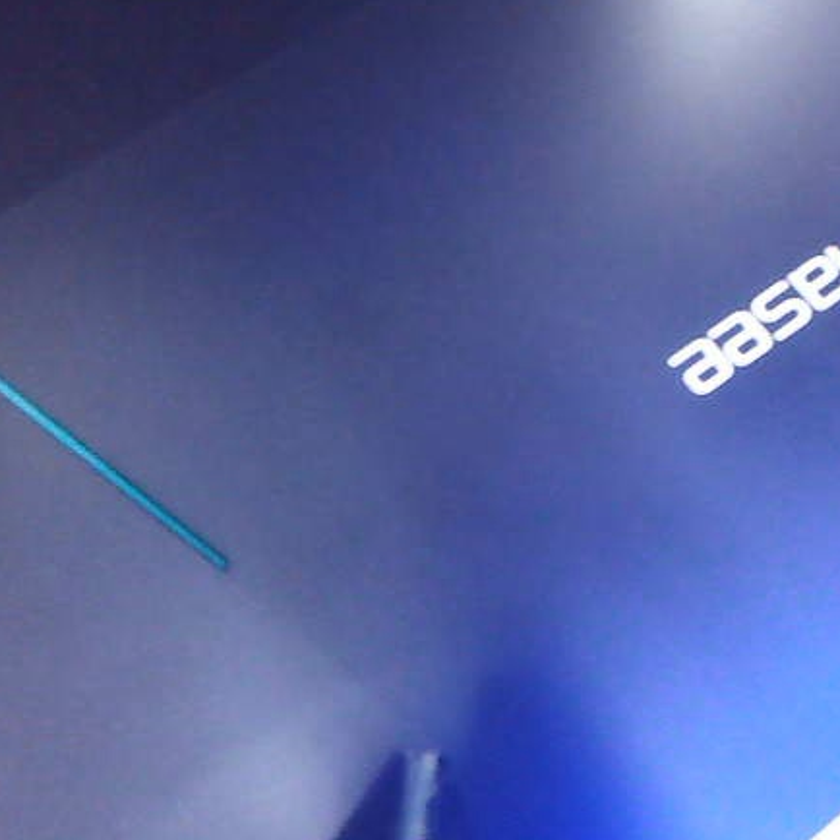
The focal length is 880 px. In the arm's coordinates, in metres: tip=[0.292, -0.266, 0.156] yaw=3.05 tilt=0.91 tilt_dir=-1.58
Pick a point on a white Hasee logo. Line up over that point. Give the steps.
White Hasee logo: pixel (779, 314)
Going straight down, the gripper lands at: (475, 770)
Error right in the picture ≈ 0.056 m
Error up in the picture ≈ 0.081 m
Picture right, in the arm's axes = (cos(yaw), sin(yaw)) = (cos(3.05), sin(3.05)) = (-0.996, 0.091)
Picture up, in the arm's axes = (-sin(yaw), cos(yaw)) = (-0.091, -0.996)
Move = error right × picture right + error up × picture up = 0.056 × (-0.996, 0.091) + 0.081 × (-0.091, -0.996) = (-0.063, -0.076) m
New position = tip + move = (0.292, -0.266) + (-0.063, -0.076) = (0.229, -0.342) m
Distance to move = √((-0.063)² + (-0.076)²) = 0.099 m
Already lined up (within 0.02 m)? 0.099 ≥ 0.02, so no
